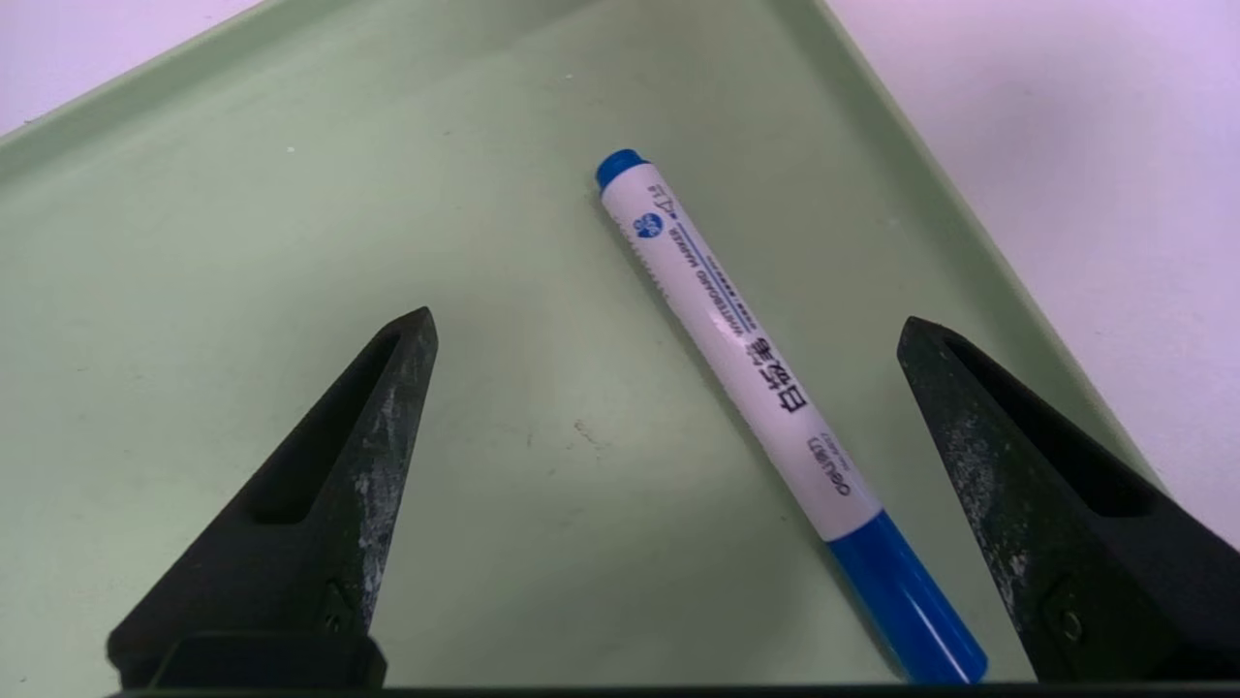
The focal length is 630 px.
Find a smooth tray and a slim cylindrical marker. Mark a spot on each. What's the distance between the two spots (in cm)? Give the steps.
Smooth tray: pixel (243, 195), depth ≈ 18.5 cm
Slim cylindrical marker: pixel (742, 373), depth ≈ 14.5 cm
Gap in the image plane ≈ 15.0 cm
Depth gap = 18.5 − 14.5 = 4.0 cm
Straight-line distance = √(gap in the image plane² + depth gap²) = √(15.0² + 4.0²) = 15.5 cm
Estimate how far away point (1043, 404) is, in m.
0.090
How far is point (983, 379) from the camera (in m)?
0.099
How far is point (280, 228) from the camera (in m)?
0.182
